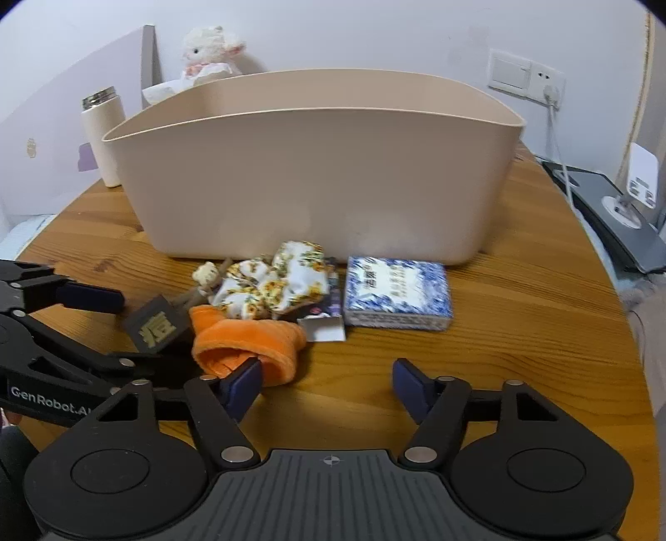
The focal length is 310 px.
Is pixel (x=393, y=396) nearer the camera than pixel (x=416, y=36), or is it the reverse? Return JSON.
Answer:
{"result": "pixel (x=393, y=396)"}
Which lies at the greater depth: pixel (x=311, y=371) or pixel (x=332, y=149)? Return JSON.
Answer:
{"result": "pixel (x=311, y=371)"}
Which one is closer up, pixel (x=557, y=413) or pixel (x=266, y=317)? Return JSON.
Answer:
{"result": "pixel (x=557, y=413)"}
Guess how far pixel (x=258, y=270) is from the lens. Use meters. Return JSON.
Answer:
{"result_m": 0.176}
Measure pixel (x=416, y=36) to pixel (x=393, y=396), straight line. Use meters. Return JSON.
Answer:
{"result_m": 0.631}
